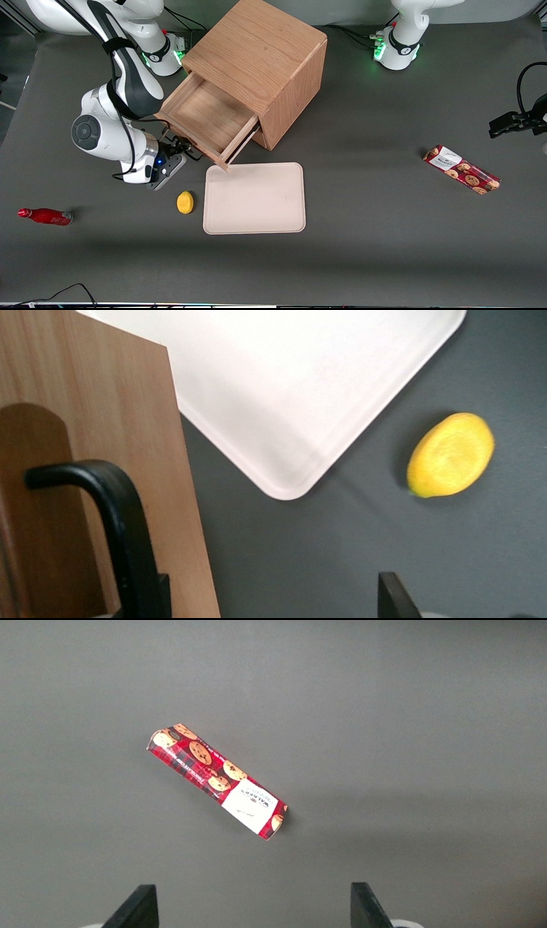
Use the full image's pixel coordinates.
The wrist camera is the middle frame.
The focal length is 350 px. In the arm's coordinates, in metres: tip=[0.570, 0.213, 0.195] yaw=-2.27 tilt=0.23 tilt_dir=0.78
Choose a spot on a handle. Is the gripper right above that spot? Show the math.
Handle: pixel (122, 523)
Spot straight below the gripper: (331, 489)
Gap right in the image ≈ -0.031 m
Gap up in the image ≈ 0.040 m (as if seen from straight overhead; perspective puts the point's pixel below the landing spot)
Image right, in the arm's axes = (cos(yaw), sin(yaw)) = (cos(-2.27), sin(-2.27)) = (-0.644, -0.765)
Image up, in the arm's axes = (-sin(yaw), cos(yaw)) = (0.765, -0.644)
Move = gap right × image right + gap up × image up = -0.031 × (-0.644, -0.765) + 0.040 × (0.765, -0.644) = (0.051, -0.002) m
New position = tip + move = (0.570, 0.213) + (0.051, -0.002) = (0.621, 0.211) m
Length of the move = √(0.051² + (-0.002)²) = 0.051 m
Lined up (within 0.02 m)? 0.051 ≥ 0.02, so no
